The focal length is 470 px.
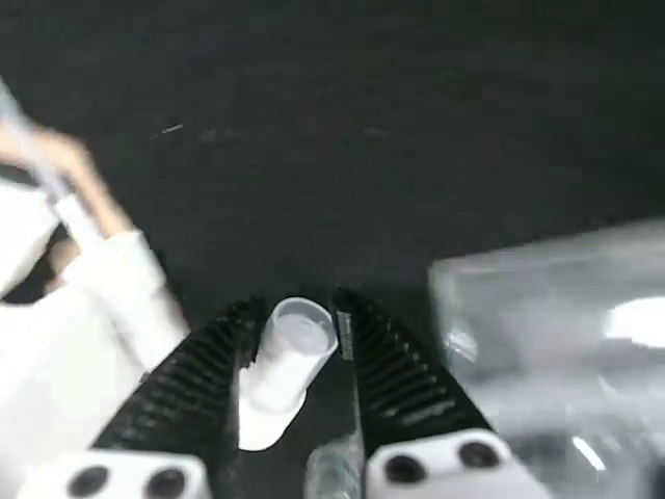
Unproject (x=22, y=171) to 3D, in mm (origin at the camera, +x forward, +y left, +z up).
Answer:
(138, 88, 22)

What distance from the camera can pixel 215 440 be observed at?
8.4cm

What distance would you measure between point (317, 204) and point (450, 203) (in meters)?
0.035

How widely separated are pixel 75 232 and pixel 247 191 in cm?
5.5

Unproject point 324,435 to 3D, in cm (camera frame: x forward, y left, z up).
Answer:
(17.0, 0.1, -6.8)

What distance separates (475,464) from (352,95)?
0.082 meters

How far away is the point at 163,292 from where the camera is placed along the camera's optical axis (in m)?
0.147

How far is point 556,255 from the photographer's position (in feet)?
0.406

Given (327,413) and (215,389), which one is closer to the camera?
(215,389)

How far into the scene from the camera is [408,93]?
0.365 ft

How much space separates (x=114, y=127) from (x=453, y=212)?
0.303 ft

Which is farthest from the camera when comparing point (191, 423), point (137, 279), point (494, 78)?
point (137, 279)

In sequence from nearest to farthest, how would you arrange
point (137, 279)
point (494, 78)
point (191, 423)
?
point (191, 423), point (494, 78), point (137, 279)

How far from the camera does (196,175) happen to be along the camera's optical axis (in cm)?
12.9

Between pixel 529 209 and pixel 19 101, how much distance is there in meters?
0.137

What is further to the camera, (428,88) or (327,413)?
(327,413)

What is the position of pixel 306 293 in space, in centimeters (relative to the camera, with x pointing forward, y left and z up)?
(14.3, 0.6, -1.5)

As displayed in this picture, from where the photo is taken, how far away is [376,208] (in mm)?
126

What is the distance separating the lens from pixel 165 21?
110 mm

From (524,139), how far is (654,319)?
61 millimetres

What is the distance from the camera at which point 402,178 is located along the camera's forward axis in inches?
4.78

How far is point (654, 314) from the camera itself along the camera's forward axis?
0.124 m
